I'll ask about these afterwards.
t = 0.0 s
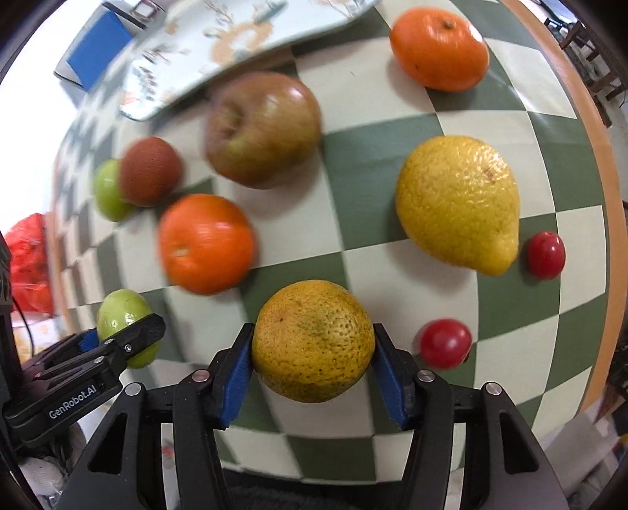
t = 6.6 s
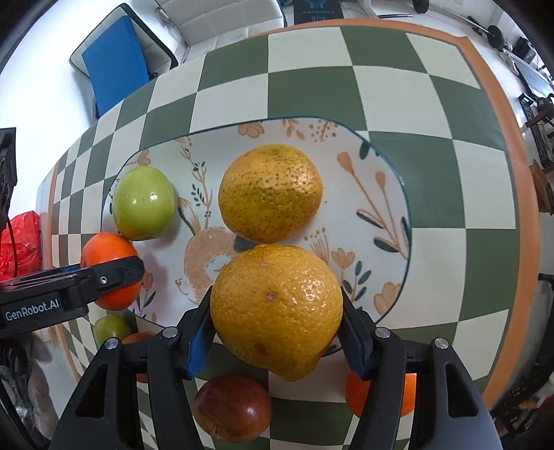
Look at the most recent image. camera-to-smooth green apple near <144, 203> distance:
5.0in
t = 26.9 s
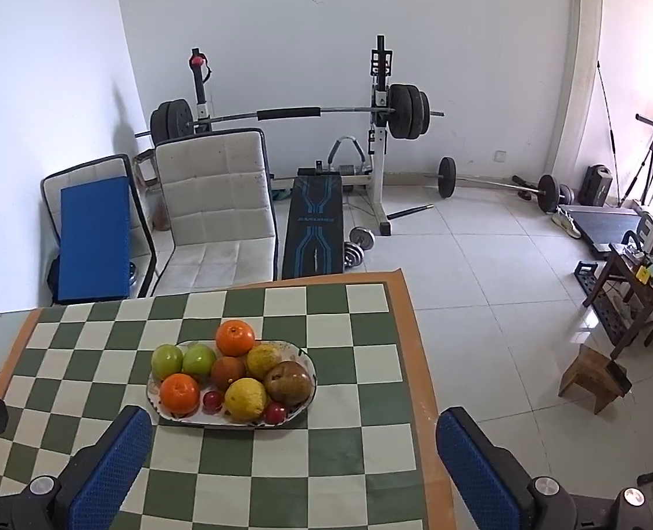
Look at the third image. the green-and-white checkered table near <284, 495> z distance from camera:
15.9in
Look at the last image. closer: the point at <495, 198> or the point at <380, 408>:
the point at <380, 408>
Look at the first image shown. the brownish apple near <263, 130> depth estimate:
3.6in
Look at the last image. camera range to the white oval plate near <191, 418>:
18.5in
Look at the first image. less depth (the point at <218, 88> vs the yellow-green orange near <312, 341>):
the yellow-green orange near <312, 341>
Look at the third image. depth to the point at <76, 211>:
41.4in
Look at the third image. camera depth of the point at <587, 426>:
43.8in
